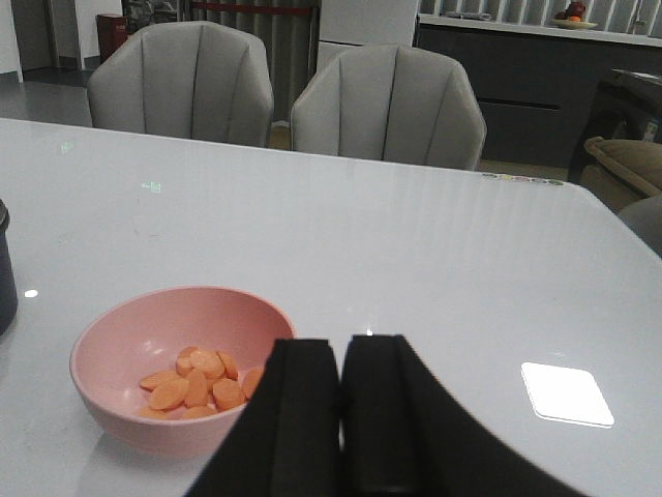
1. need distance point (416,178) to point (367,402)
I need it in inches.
Estimated: 30.3 in.
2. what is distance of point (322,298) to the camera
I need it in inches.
Roughly 19.2 in.
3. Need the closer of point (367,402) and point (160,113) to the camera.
Pretty sure it's point (367,402).
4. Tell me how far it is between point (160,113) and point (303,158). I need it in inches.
27.2 in or so.
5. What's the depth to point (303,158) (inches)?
Depth: 34.8 in.
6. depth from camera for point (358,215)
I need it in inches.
It's roughly 26.7 in from the lens.
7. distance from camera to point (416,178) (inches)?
Maybe 33.1 in.
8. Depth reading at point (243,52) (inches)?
Roughly 52.8 in.
